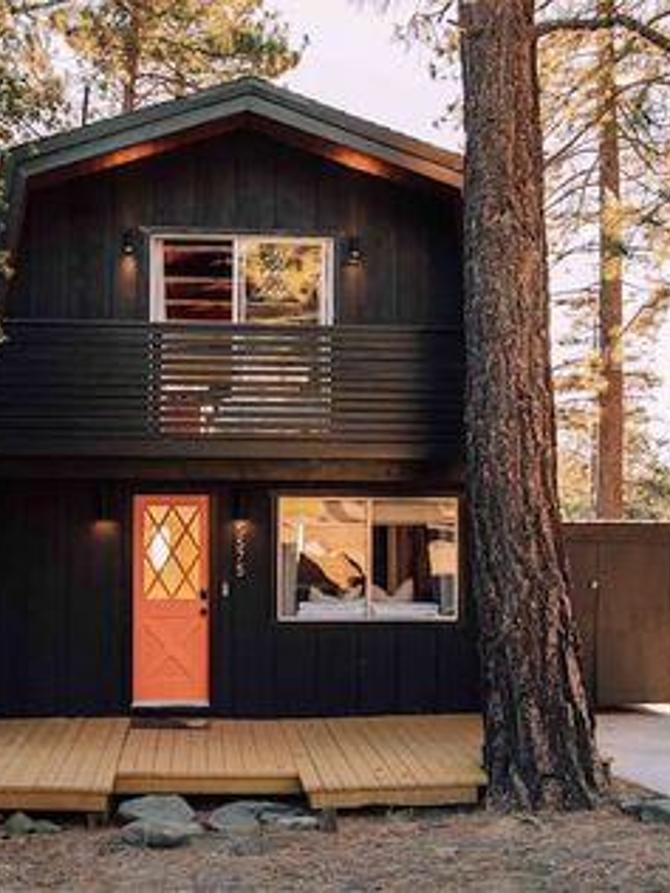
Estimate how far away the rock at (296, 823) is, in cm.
738.5
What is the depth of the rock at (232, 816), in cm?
747.7
